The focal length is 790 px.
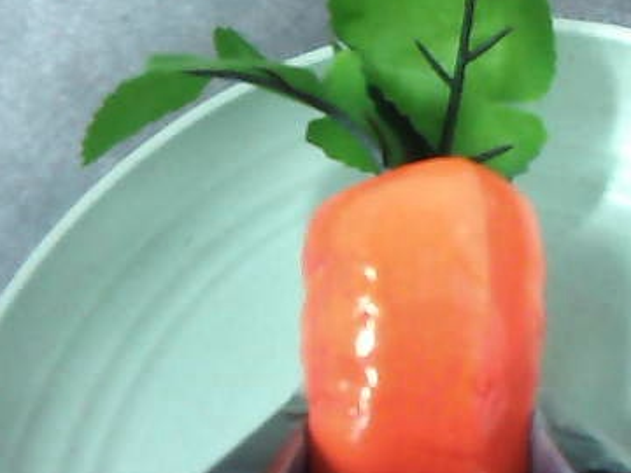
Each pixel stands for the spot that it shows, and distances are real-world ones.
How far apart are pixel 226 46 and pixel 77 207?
2.11 inches

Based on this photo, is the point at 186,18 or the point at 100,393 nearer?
the point at 100,393

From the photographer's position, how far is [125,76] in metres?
0.23

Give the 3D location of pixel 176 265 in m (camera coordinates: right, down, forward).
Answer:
(-0.032, 0.007, 0.188)

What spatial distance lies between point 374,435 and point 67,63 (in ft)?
0.56

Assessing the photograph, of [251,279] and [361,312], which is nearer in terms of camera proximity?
[361,312]

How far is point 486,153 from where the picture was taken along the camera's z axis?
137 mm

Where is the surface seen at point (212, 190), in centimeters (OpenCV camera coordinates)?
(-2.3, -1.0, 18.3)

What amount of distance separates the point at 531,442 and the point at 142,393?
0.10m

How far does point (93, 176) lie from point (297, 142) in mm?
63

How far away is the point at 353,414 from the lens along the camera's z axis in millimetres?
109

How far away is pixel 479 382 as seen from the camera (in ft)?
0.35

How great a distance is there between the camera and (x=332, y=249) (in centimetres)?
11.9

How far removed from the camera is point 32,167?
0.739 feet

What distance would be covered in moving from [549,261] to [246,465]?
0.09m

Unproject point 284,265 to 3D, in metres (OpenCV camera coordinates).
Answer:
(-0.007, 0.007, 0.185)

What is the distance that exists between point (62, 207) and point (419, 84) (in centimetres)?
11.5

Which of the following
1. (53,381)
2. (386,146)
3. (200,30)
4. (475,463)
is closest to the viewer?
(475,463)

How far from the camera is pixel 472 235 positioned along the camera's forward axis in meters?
0.11

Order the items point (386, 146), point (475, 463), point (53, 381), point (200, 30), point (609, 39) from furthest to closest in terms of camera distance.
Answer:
point (200, 30) → point (53, 381) → point (609, 39) → point (386, 146) → point (475, 463)

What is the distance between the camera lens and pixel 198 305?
0.618 feet

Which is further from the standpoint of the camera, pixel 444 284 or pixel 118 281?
pixel 118 281

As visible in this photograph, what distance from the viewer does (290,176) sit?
184 millimetres
